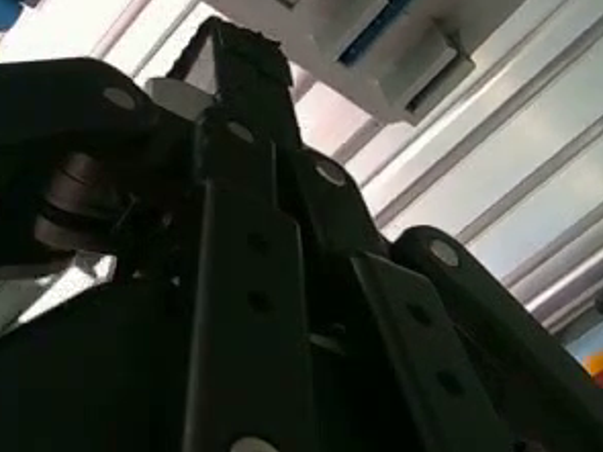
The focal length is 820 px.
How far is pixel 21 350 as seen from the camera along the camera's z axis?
7.3cm

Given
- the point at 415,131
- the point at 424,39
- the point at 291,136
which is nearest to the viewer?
the point at 291,136

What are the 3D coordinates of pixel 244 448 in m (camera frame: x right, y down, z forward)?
(-0.005, 0.018, 0.069)

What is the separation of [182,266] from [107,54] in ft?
0.88

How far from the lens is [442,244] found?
0.418 feet

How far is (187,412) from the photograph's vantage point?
0.229 ft

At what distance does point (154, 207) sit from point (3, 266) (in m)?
0.02

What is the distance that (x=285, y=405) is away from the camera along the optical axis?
0.248 ft

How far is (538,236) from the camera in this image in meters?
0.42

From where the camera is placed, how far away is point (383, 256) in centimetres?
11.8

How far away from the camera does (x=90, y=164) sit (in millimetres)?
104

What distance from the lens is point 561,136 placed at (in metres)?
0.39

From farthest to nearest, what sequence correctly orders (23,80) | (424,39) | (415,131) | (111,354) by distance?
(415,131)
(424,39)
(23,80)
(111,354)

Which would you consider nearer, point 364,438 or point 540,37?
point 364,438

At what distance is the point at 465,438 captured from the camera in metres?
0.08

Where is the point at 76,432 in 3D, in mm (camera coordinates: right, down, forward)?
(-19, 17, 69)

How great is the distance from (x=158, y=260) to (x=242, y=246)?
0.050ft

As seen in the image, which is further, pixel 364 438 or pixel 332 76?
pixel 332 76

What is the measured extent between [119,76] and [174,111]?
0.01 metres

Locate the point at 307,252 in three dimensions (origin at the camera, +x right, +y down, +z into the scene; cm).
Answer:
(0.1, 0.3, 11.3)

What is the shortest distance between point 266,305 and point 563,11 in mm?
299

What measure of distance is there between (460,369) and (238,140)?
0.04 meters

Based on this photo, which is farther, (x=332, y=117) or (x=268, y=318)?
(x=332, y=117)
